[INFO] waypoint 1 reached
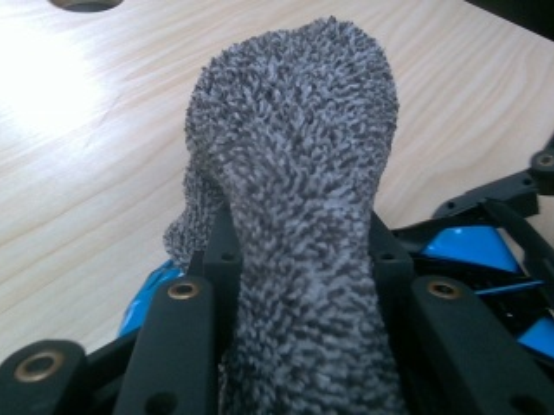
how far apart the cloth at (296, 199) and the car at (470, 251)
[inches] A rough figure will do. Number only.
4

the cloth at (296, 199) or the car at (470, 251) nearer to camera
cloth

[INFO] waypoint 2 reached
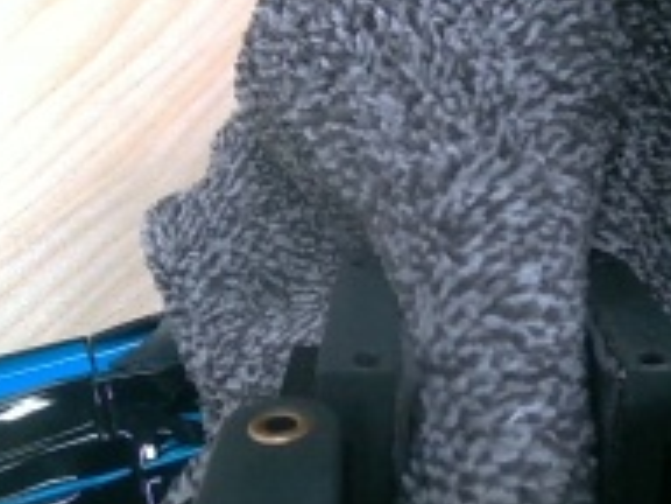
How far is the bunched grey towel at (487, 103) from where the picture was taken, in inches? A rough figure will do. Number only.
3

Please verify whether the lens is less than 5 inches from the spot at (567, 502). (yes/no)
Yes.

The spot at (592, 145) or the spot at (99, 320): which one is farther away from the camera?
spot at (99, 320)

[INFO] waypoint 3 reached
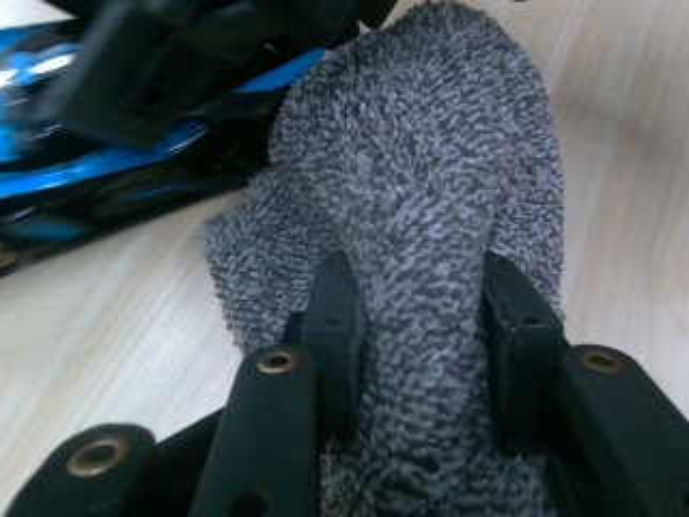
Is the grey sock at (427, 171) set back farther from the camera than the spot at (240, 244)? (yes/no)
No.

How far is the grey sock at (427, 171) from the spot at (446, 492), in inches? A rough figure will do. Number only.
2

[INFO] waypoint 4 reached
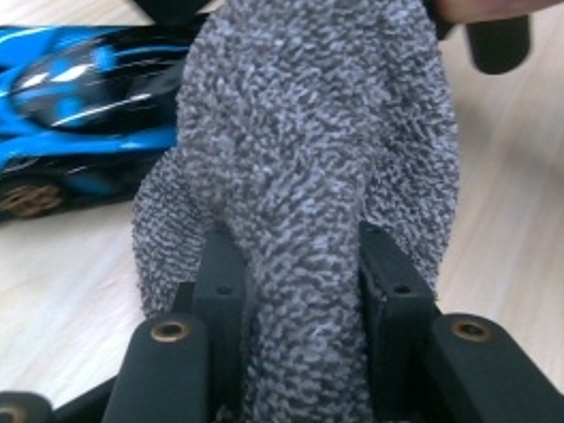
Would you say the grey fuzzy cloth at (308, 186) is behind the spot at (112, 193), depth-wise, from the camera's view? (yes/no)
No.

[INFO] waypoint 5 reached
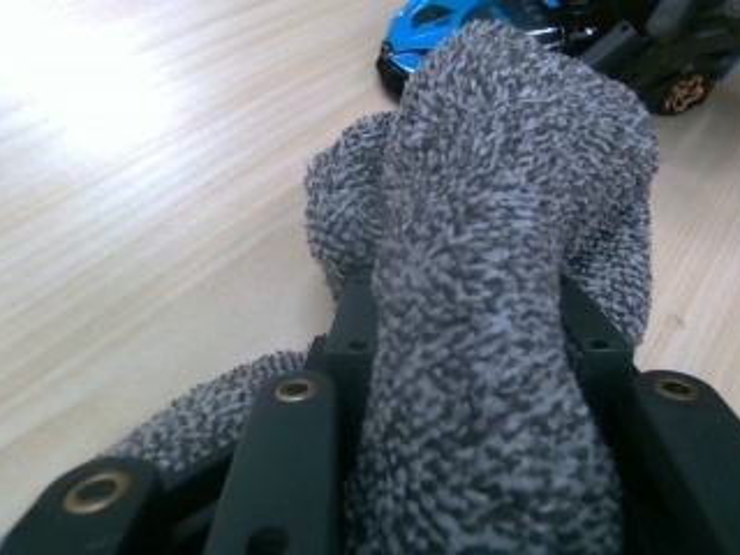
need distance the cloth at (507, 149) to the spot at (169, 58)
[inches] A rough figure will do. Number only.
7

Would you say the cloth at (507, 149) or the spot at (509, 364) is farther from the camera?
cloth at (507, 149)

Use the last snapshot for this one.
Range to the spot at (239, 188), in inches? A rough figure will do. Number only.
7

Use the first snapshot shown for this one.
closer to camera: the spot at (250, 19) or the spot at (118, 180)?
spot at (118, 180)

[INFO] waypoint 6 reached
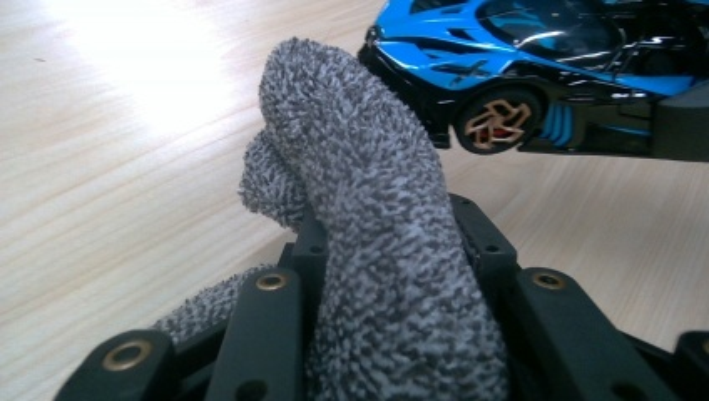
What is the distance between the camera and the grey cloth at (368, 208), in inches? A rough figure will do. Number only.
3

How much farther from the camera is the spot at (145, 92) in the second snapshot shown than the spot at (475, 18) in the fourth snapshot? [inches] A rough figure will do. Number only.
3

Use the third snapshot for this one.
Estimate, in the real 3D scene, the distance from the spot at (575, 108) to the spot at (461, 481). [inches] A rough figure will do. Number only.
6

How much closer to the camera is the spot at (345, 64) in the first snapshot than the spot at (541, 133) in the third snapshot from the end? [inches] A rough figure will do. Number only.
5

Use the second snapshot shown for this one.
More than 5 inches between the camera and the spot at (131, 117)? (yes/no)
Yes.

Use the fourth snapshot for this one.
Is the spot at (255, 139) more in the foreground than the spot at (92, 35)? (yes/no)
Yes.

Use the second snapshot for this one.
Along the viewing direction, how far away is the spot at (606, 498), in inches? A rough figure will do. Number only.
3

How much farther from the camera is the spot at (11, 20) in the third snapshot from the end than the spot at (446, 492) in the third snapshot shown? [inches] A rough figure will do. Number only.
5

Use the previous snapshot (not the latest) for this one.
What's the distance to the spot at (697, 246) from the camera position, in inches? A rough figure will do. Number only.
7

